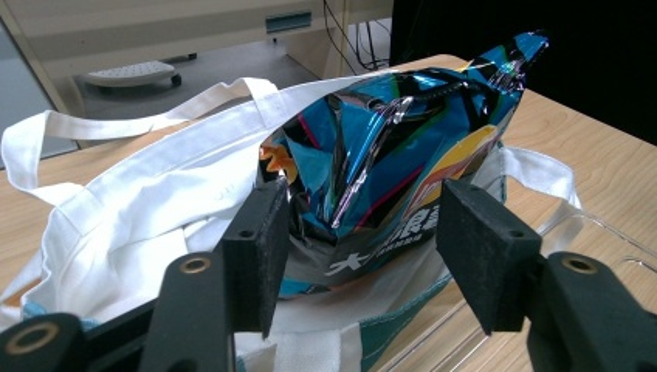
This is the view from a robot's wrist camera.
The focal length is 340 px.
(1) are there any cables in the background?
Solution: Yes, a few dark ones.
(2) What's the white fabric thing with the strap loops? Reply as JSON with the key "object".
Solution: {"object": "tote bag"}
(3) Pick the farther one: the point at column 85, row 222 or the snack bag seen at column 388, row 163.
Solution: The point at column 85, row 222.
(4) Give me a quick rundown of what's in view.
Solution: A white fabric bag with handles sits on a wood-look table, with a shiny blue and black foil package sticking out of it. Black gripper fingers come in from the bottom on both sides. Behind the table there's pale furniture, some dark cables and a black area at the upper right.
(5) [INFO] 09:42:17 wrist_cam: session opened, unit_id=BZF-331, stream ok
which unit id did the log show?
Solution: The log shows unit id BZF-331.
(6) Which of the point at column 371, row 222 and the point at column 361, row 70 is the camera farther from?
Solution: The point at column 361, row 70.
